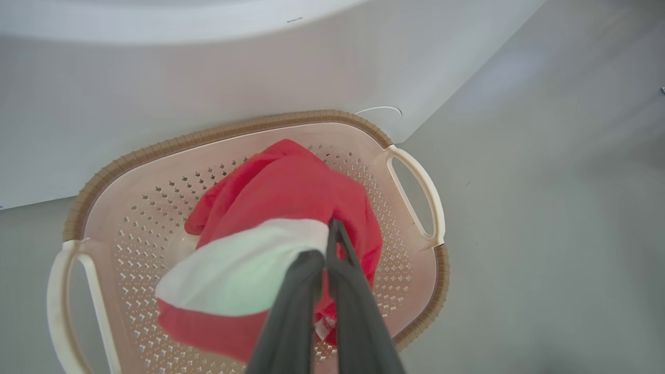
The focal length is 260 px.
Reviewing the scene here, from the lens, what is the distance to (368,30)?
18.8cm

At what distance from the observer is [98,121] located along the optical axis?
18.7 centimetres

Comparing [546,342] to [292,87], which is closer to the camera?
[292,87]

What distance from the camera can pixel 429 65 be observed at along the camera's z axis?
257 mm

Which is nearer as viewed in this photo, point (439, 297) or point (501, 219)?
point (439, 297)

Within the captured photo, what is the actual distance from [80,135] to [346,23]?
0.739 feet

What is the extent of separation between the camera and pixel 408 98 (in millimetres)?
313

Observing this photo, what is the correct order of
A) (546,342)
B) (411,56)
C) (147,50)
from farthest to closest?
(546,342) > (411,56) > (147,50)

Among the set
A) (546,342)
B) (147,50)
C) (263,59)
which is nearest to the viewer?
(147,50)

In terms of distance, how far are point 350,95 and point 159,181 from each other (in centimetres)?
20.6

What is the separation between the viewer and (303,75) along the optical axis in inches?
8.40

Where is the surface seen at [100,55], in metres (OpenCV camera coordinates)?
(-0.134, -0.072, 0.139)

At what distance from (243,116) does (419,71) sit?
0.605 ft

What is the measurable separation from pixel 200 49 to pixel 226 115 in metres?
0.078

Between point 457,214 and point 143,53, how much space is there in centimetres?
45.2

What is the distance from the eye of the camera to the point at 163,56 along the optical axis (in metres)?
0.154

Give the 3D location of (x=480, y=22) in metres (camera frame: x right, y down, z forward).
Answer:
(0.130, -0.138, 0.215)

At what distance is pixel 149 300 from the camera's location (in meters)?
0.235

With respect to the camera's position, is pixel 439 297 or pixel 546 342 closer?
pixel 439 297

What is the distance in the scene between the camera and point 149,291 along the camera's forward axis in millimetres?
241

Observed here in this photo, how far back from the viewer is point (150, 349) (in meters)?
0.209

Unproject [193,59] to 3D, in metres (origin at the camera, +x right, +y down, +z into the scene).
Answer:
(-0.091, -0.079, 0.163)

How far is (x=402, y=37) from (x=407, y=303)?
0.234 m
